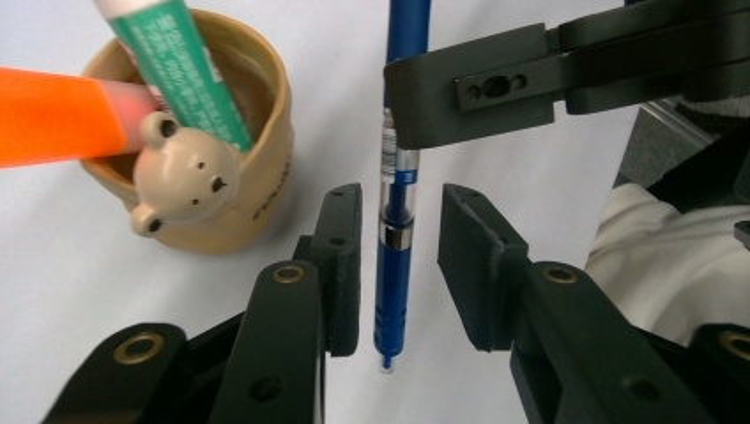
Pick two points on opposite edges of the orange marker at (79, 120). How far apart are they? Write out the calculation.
True span ~ 2.4 cm
Edges: (79, 76), (79, 158)
Span in the image = 158 - 76 = 82 px
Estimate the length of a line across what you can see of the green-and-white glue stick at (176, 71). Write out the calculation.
True span ~ 2.3 cm
Edges: (151, 88), (208, 51)
Span in the image = sqrt((208 - 151)**2 + (88 - 51)**2) = 68 px
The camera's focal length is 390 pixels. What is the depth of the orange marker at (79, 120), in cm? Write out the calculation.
Depth = focal length * true span / span in the image = 390 * 2.4 / 82 = 11.4 cm
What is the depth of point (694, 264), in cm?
25.2
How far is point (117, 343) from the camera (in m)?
0.058
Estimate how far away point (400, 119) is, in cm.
9.7
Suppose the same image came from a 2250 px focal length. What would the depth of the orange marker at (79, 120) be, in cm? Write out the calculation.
Depth = focal length * true span / span in the image = 2250 * 2.4 / 82 = 65.9 cm
